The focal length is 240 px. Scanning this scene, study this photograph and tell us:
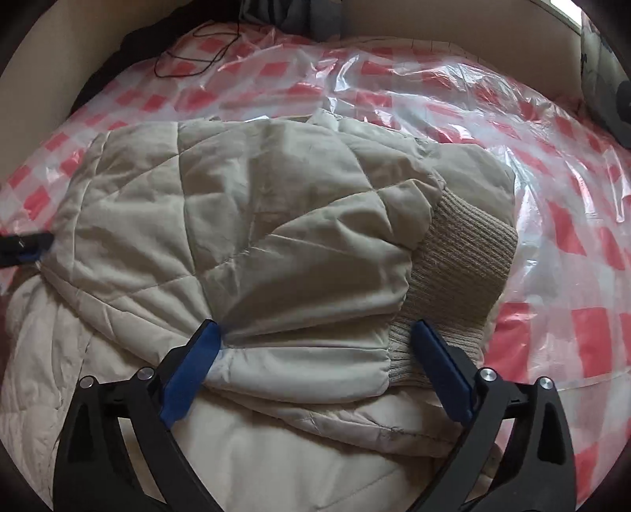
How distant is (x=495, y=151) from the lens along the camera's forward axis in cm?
21.8

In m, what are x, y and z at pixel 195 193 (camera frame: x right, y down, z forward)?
(-0.072, -0.038, 0.130)

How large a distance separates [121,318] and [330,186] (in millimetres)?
139

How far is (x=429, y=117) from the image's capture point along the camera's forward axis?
269 millimetres

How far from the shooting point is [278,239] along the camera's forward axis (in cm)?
10.7

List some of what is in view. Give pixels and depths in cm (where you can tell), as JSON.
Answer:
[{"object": "checked sheet", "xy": [571, 205]}, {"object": "jacket", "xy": [236, 220], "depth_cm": 11.9}, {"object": "ribbed knit cuff", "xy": [461, 271], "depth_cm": 10.0}, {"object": "thin black cord", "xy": [196, 63]}]

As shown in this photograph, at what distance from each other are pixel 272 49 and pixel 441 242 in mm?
557

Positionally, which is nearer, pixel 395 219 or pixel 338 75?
pixel 395 219

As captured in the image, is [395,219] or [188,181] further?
[188,181]

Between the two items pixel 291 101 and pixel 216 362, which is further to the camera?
pixel 291 101

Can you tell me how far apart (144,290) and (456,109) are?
0.441 metres

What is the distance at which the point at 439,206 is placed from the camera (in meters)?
0.102

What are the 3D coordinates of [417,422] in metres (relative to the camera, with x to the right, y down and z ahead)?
(0.046, 0.076, 0.087)

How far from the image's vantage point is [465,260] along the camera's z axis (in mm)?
98

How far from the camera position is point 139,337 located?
0.336 ft

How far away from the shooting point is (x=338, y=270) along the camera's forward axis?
102 millimetres

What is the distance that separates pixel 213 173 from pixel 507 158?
1.013 ft

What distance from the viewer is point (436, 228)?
0.336 ft
